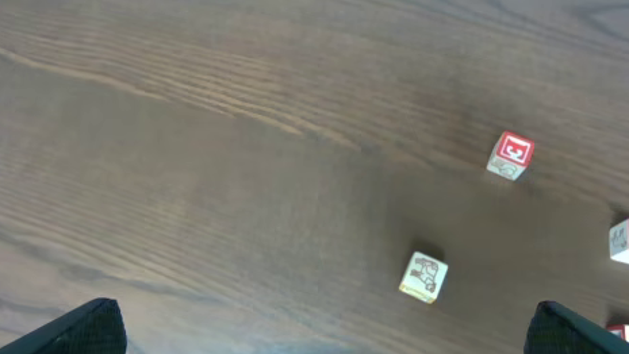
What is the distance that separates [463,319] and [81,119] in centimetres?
43.6

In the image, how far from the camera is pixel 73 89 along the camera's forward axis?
0.50m

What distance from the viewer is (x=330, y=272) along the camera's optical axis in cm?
39.9

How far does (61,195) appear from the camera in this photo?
0.44m

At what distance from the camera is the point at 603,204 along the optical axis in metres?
0.41

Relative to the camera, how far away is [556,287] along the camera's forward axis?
15.09 inches

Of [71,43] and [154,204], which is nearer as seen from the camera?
[154,204]

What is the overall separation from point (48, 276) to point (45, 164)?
0.12 metres

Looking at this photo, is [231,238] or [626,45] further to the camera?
[626,45]

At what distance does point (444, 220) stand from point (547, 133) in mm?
148

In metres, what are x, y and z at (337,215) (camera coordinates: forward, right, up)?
(0.420, 0.022, -0.037)

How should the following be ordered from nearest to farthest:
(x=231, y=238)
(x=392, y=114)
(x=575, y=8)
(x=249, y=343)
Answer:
(x=249, y=343) → (x=231, y=238) → (x=392, y=114) → (x=575, y=8)

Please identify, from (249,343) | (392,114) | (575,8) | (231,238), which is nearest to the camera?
(249,343)

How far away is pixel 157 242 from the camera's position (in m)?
0.42

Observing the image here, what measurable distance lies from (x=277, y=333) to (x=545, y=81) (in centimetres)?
37.9

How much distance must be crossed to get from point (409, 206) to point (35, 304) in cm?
35.5

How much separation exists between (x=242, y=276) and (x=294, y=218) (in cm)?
7.1

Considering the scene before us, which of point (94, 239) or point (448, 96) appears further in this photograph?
point (448, 96)

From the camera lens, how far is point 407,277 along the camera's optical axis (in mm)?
365

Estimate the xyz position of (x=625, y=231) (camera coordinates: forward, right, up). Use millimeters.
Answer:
(374, 270, -48)

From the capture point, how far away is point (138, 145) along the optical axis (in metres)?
0.46

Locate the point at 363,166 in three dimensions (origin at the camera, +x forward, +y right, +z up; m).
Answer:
(0.439, 0.049, 0.010)

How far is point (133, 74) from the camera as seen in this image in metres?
0.50
